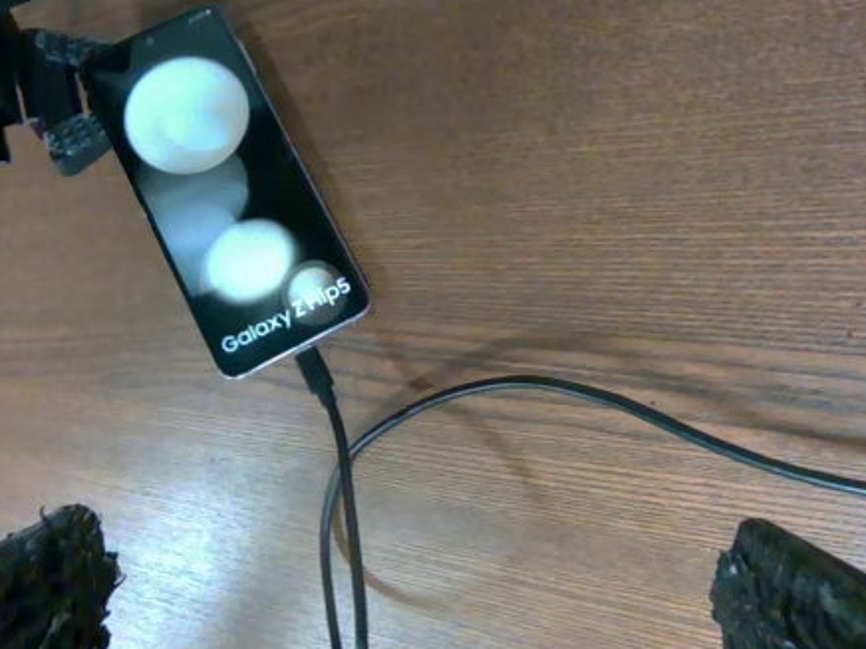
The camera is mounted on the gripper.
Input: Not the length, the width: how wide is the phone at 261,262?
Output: 7.1 centimeters
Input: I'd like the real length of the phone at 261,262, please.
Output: 16.2 centimeters
